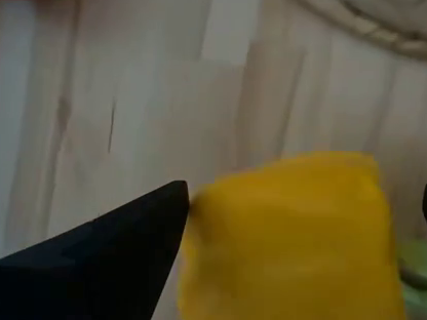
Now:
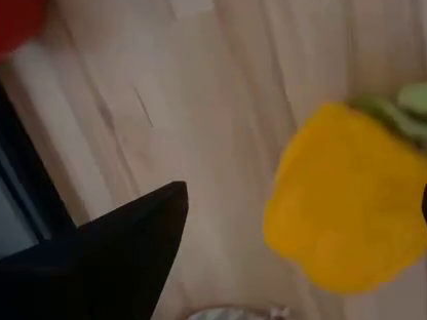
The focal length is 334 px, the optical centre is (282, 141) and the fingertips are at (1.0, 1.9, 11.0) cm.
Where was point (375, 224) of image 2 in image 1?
out of view
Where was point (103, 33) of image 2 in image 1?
[114, 30]
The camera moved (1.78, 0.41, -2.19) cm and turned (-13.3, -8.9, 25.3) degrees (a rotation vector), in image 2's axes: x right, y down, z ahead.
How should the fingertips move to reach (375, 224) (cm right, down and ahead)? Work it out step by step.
Same point in image 1: out of view, so can't triangulate
Depth by eye ≈ 12.1 cm
Right of the camera = (x − centre x) × depth ÷ focal length = (375 − 282) × 12.1 ÷ 334 = 3.4 cm
Down from the camera = (y − centre y) × depth ÷ focal length = (224 − 141) × 12.1 ÷ 334 = 3.0 cm
Offset = (right, down, depth) − fingertips = (3.4, 3.0, 12.1) − (1.0, 1.9, 11.0) = (2.4, 1.1, 1.1) cm
Is that point where the fingertips would close? maybe
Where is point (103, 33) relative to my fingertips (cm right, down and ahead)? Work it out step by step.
Same point in image 1: (114, 30)
Lens distortion: small
With the camera's turn undone = (114, 30) rotated by (13.3, 8.9, -25.3) degrees = (116, 26)
Parallax in x = 116 − 103 = 13 px
Pixels from centre = 116 − 282 = -166 px
Depth = (focal length × move right − pixels from centre × move ahead) ÷ parallax = (334 × 1.78 − (-166) × (-2.19)) ÷ 13 = (594.52 − 363.54) ÷ 13 = 230.98 ÷ 13 = 17.8 cm
Right of the camera ≈ -9.7 cm
Down from the camera ≈ -5.8 cm
Offset = (right, down, depth) − fingertips = (-9.7, -5.8, 17.8) − (1.0, 1.9, 11.0) = (-10.7, -7.7, 6.8) cm
Is that point where the fingertips would close? no
